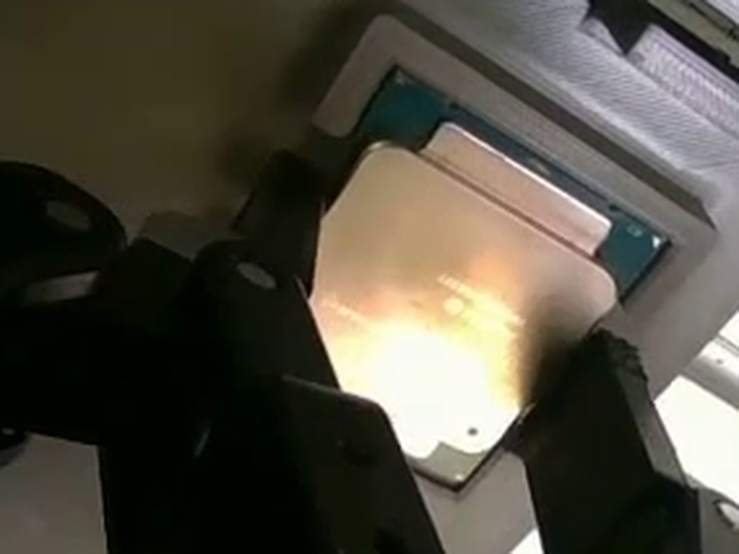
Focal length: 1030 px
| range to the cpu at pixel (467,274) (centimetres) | 14 |
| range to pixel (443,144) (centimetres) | 14 |
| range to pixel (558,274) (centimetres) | 15 |
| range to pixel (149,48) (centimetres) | 15 |
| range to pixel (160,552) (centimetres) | 9 |
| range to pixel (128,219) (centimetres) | 16 |
